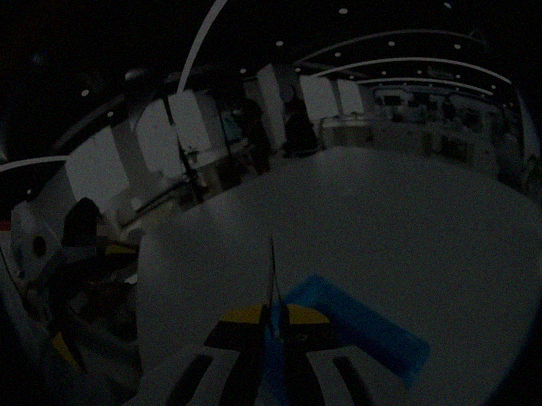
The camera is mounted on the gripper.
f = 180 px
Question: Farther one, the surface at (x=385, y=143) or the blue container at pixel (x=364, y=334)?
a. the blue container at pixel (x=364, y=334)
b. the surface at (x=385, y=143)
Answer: b

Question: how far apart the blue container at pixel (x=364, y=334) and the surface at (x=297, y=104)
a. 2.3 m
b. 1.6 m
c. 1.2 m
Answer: a

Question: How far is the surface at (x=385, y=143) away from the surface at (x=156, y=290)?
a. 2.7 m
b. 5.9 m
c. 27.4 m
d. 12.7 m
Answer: a

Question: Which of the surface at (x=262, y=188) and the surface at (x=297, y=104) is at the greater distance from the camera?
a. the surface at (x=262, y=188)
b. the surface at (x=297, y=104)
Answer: b

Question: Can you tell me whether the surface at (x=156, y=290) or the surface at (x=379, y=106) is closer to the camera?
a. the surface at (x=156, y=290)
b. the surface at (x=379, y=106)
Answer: a

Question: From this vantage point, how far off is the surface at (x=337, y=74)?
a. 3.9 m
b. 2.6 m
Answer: a

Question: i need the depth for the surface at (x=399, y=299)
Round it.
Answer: 0.2 m

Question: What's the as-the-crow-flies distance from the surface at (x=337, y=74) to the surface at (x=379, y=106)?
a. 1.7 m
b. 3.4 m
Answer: a

